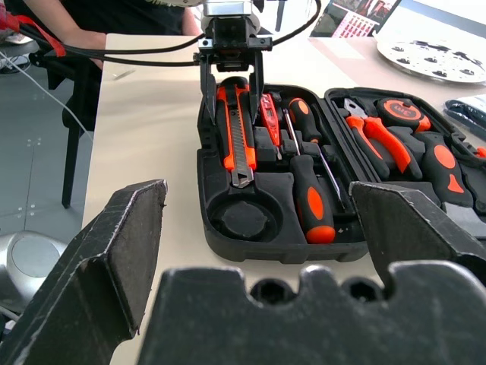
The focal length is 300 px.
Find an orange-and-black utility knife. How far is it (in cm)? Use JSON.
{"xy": [233, 121], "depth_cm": 30.6}
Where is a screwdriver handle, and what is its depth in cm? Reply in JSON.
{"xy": [314, 212], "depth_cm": 24.2}
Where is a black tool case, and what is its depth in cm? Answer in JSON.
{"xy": [250, 222], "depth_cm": 23.8}
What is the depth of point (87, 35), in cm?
77.9
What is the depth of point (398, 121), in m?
0.361
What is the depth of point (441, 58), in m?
0.603
